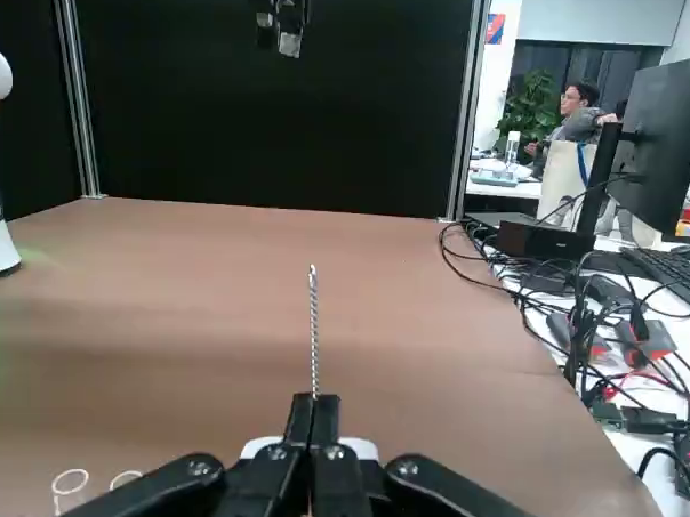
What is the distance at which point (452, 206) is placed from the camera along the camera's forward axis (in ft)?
4.568

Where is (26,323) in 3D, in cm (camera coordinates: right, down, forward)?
(-47.0, 9.6, 64.6)

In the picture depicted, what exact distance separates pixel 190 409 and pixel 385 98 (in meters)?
1.074

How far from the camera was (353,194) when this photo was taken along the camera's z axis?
55.24 inches

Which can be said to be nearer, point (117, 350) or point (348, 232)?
point (117, 350)

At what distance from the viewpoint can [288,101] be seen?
4.340 feet

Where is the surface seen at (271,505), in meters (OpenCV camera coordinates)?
(-0.014, 0.047, 0.083)

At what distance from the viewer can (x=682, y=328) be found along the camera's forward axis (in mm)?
760

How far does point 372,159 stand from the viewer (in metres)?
1.362

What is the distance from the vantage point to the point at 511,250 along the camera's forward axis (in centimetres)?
102.9

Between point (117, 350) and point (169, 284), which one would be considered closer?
point (117, 350)

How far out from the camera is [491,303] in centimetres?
81.5

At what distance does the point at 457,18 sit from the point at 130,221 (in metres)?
1.049

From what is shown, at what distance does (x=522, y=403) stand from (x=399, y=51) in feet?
3.445

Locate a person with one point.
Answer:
(572, 111)

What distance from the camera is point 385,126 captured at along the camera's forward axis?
1327 millimetres

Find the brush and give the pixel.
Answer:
[314, 333]

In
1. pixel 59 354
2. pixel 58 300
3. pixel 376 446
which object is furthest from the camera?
pixel 58 300

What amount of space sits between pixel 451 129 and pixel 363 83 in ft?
0.959
